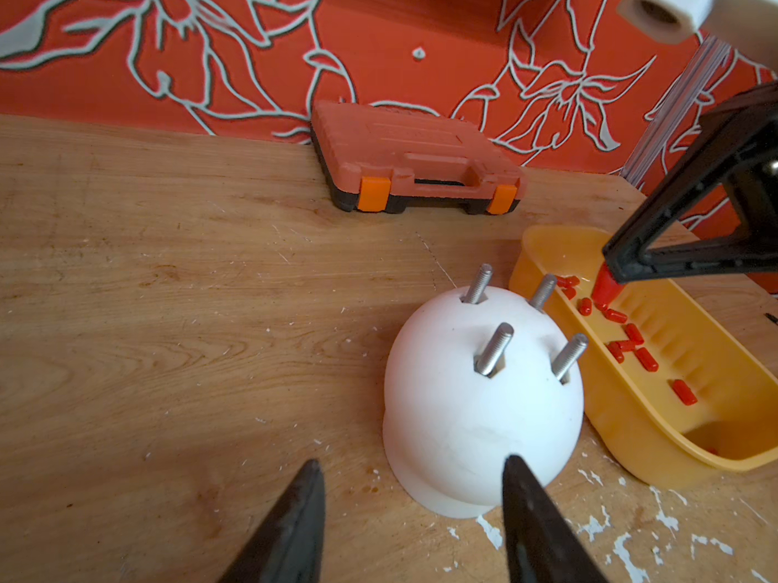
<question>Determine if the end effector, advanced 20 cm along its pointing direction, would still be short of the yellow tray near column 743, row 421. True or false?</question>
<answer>false</answer>
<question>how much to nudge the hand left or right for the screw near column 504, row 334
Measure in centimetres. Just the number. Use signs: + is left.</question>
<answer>-4.2</answer>
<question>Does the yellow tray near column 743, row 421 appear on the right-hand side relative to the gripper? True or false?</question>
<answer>true</answer>
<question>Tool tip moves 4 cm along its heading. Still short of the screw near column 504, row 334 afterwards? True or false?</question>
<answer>true</answer>
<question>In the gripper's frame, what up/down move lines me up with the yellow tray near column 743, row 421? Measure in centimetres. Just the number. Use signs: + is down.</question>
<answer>17.1</answer>
